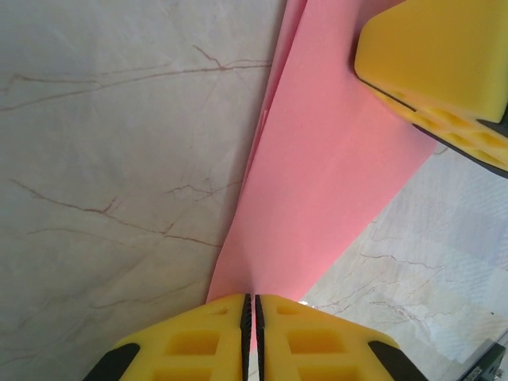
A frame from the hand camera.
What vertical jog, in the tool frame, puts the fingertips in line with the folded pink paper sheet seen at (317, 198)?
up 2.6 centimetres

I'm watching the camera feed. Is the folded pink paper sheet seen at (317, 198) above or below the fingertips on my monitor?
above

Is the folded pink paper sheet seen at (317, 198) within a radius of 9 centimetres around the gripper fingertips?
yes

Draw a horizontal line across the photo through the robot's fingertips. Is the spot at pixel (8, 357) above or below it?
below

